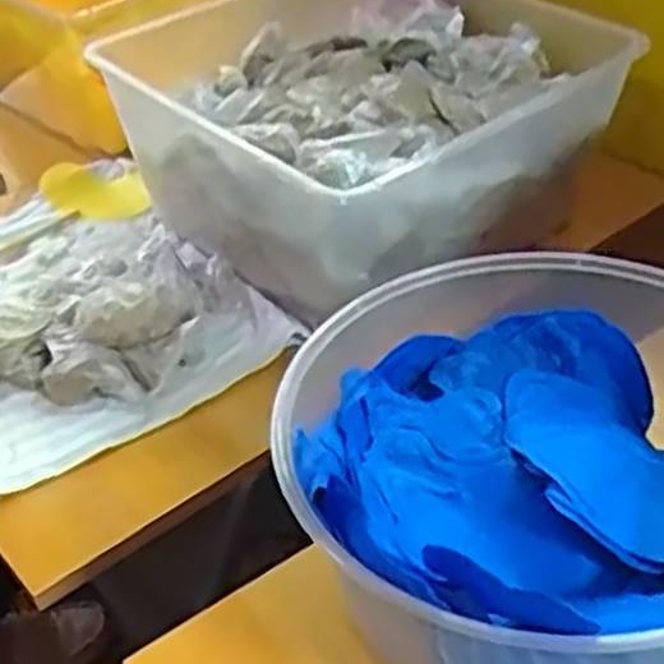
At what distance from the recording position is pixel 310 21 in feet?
2.747

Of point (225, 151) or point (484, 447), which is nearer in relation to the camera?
point (484, 447)

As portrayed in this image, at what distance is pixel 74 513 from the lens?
1.868 feet

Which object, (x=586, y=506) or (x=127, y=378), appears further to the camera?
(x=127, y=378)

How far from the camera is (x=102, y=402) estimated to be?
64.0cm

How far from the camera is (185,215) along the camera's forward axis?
77.5 centimetres

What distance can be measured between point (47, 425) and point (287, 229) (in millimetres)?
201

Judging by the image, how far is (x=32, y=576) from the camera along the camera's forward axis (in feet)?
1.744

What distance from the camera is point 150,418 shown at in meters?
0.621

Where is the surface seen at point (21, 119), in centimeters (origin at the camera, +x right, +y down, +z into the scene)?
(-31.9, -21.7, 101.1)

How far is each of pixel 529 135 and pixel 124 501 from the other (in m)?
0.350

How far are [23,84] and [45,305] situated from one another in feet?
1.459

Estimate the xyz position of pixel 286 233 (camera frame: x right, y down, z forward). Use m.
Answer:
(-0.030, -0.064, 0.641)

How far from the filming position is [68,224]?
2.674ft

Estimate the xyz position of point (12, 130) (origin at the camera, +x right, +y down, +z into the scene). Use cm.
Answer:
(-32.7, -20.5, 100.7)

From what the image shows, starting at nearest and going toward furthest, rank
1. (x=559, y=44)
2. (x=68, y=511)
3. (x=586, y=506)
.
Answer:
(x=586, y=506) < (x=68, y=511) < (x=559, y=44)

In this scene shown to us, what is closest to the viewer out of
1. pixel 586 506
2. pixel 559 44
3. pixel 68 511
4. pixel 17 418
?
pixel 586 506

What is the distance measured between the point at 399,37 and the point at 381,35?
0.016 m

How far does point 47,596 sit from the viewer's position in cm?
53.6

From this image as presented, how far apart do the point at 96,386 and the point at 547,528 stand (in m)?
0.334

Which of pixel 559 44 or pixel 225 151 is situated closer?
pixel 225 151

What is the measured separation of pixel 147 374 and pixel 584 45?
456 millimetres

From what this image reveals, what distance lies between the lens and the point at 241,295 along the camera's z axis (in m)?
0.717
